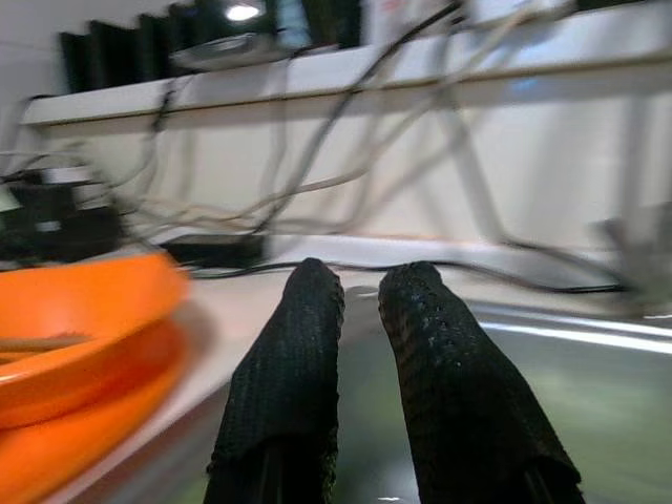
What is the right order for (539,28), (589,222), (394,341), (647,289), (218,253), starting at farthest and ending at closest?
(218,253) → (589,222) → (539,28) → (647,289) → (394,341)

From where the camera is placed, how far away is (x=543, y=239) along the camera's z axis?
0.409m

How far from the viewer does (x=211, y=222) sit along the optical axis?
0.587m

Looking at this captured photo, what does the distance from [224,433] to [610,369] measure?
1.118 feet

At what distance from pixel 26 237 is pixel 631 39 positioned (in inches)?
28.20

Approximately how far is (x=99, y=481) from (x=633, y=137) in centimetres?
44.7

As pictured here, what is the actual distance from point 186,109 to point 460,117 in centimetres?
36.8

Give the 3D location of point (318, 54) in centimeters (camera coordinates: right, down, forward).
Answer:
(-1.7, -20.3, 44.2)

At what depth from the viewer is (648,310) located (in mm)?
322

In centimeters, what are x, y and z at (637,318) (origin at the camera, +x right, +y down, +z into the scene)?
(24.2, 5.7, 33.3)

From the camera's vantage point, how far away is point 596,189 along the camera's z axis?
37.7cm

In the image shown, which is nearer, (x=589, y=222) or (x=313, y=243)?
(x=589, y=222)

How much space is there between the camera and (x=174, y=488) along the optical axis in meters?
0.200

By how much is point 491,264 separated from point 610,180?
12.7 centimetres

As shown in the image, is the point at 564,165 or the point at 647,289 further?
the point at 564,165

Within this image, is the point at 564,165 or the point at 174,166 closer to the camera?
the point at 564,165

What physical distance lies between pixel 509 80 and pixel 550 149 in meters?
0.074

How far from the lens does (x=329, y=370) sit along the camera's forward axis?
6.7cm

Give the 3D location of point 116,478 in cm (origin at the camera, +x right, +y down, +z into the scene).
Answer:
(-10.3, 10.9, 19.8)

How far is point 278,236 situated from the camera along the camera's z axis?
543 millimetres

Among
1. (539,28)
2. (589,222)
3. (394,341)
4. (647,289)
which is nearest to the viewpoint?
(394,341)

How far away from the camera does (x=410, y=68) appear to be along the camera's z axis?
15.58 inches

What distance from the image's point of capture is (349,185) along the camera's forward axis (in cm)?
48.8
